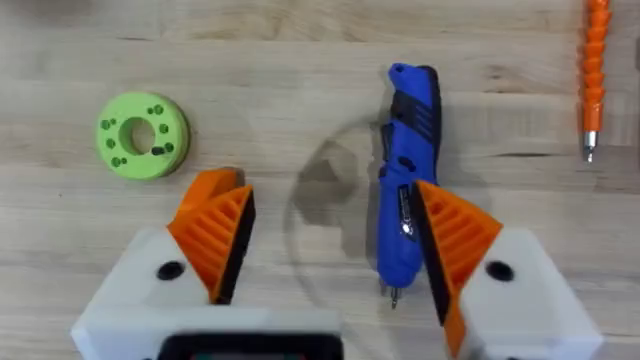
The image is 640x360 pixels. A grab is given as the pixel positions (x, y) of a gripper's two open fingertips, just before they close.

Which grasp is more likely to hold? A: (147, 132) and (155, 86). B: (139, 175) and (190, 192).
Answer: A

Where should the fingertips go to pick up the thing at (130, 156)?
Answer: [[148, 133], [150, 84]]

